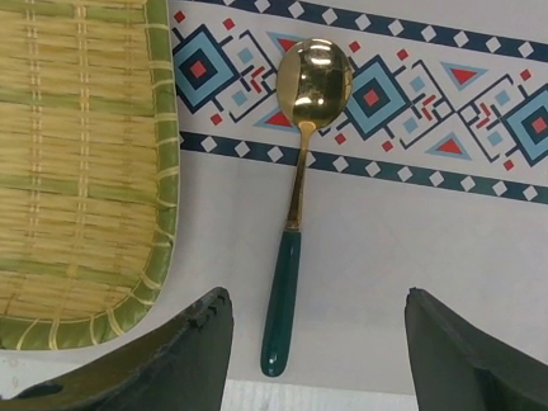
Give the lateral move that would center the gripper on the woven tray at [47, 132]. [millimetres] Roughly is fine. left 146 millimetres
Please say if the dark green handle at [287, 269] is on the left or right of the tool. left
The spoon at [315, 72]: how far in front of the fingers, along the direction the hand points? [millimetres] Roughly is fine. approx. 142 millimetres
Determine if the end effector, advanced 200 millimetres along its pointing direction, would still be short of the woven tray at [47, 132]. Yes or no? no
Tell me the sideways distance I'd have to cover to line up with the spoon at [315, 72]. [millimetres] Roughly is fine. left 3 millimetres
How far forward until the jaws are level with the dark green handle at [287, 269]? [millimetres] Roughly is fine. approx. 83 millimetres
